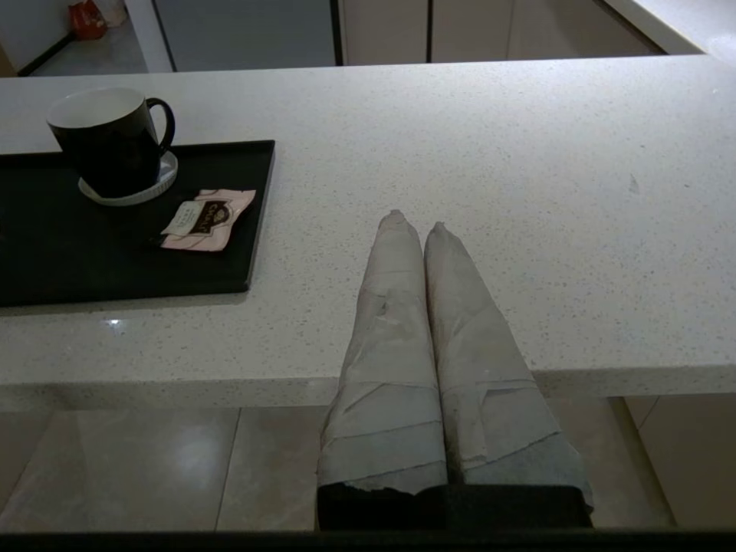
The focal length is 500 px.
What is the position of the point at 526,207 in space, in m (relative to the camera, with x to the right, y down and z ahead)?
(0.161, -0.069, 0.496)

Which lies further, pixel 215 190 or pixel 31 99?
pixel 31 99

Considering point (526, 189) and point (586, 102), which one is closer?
point (526, 189)

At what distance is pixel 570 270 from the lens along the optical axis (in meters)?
0.43

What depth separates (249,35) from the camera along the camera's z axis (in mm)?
1707

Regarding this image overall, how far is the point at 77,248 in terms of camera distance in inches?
18.62

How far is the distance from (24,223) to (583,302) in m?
0.54

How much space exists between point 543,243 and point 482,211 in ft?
0.23

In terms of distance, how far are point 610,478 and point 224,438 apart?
0.93 m

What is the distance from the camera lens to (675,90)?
0.66 m

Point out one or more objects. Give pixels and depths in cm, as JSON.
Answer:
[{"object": "tray", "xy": [71, 269], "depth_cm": 45.2}]

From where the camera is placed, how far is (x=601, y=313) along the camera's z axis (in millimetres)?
394

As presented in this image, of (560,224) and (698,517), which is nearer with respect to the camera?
(560,224)

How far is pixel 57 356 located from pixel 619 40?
1.30m

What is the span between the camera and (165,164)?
0.54 m

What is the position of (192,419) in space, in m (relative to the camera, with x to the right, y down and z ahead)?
(-0.457, 0.377, 1.300)

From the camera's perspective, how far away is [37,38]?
3398 millimetres

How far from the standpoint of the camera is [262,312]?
0.41 m
